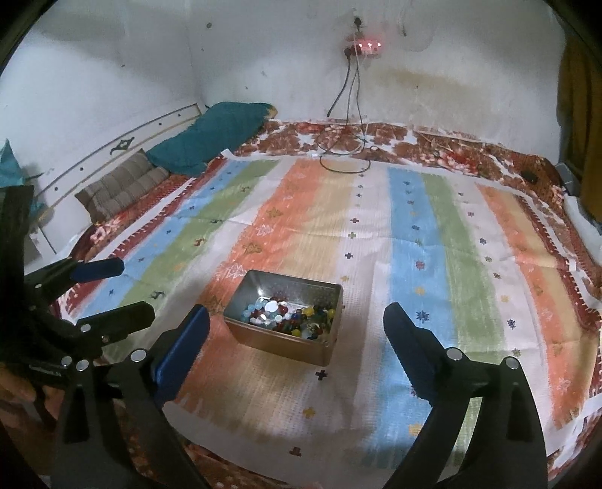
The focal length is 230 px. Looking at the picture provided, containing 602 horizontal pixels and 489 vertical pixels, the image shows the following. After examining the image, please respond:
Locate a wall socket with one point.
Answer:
[363,47]

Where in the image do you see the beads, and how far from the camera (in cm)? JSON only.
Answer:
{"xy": [289, 316], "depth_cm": 33.0}

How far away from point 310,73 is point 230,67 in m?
0.46

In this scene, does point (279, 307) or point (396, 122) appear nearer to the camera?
point (279, 307)

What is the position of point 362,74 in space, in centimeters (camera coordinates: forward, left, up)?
(80.7, -28.0, 77.4)

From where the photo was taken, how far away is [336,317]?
0.28 meters

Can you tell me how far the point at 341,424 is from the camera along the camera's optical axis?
20.5cm

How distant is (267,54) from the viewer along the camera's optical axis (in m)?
0.86

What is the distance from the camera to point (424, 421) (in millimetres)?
191

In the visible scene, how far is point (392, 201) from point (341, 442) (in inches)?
20.99

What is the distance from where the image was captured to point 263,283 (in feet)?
1.13

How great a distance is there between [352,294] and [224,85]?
1.30m

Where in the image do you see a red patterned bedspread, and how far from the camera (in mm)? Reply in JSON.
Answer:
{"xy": [432, 139], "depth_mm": 806}

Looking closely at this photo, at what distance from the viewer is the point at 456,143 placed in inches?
30.32

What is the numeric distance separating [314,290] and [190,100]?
1.35 metres

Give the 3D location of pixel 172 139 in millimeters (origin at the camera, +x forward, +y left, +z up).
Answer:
(843, 570, 476)

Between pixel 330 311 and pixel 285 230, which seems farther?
pixel 285 230

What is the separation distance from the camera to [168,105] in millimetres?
929

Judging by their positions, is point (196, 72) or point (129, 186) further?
point (196, 72)

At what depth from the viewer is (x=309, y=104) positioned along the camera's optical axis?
995 mm
